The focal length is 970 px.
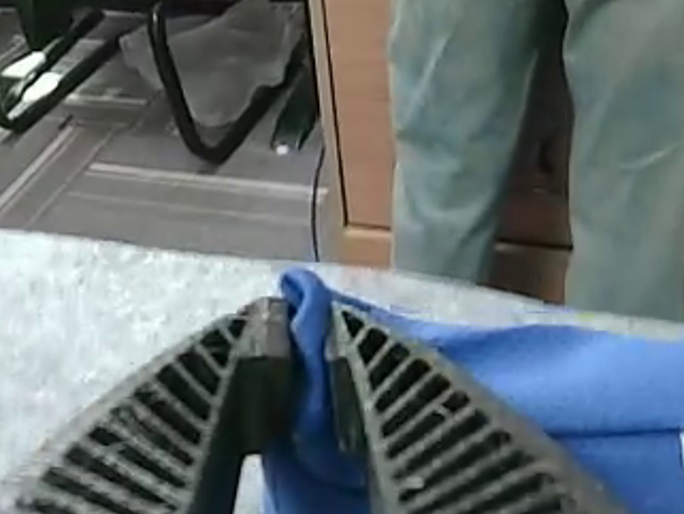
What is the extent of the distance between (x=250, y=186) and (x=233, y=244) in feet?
0.555

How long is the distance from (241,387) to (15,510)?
0.117ft

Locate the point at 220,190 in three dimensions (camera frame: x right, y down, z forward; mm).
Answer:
(-230, -125, 1831)

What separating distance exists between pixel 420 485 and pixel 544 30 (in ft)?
2.960

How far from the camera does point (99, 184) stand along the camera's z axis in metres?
1.881

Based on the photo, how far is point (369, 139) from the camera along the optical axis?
1.316 metres

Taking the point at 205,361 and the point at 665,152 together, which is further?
the point at 665,152

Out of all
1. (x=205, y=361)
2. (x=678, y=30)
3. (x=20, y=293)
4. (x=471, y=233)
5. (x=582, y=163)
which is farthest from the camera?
(x=471, y=233)

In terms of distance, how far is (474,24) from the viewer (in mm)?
908

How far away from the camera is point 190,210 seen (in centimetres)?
179.0

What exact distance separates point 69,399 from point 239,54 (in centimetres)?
187.6

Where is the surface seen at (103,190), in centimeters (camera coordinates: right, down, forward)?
(-45.8, -12.7, 186.0)

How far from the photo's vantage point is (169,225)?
1.761 m

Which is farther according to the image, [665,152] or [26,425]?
[665,152]

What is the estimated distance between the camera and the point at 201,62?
2.173 meters

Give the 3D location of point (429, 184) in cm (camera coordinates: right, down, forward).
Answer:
(9.5, -7.8, 104.3)

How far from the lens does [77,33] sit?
224.1 centimetres

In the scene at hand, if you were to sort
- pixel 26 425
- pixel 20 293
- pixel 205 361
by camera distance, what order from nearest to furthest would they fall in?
pixel 205 361 → pixel 26 425 → pixel 20 293

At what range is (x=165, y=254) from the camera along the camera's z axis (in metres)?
0.453

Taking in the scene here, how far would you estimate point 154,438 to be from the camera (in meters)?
0.104

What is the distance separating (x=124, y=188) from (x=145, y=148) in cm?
13.6

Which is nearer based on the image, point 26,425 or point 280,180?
point 26,425

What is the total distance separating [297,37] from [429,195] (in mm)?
1236
